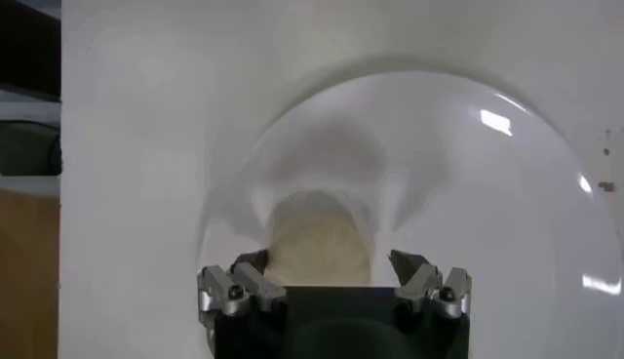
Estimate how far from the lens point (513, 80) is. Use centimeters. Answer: 26.4 centimeters
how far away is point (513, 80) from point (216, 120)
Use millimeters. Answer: 245 millimeters
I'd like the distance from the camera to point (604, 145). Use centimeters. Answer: 26.8 centimeters
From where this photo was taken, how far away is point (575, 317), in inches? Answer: 9.7 inches
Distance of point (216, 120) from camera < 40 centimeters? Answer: yep
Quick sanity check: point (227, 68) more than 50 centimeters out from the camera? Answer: nope
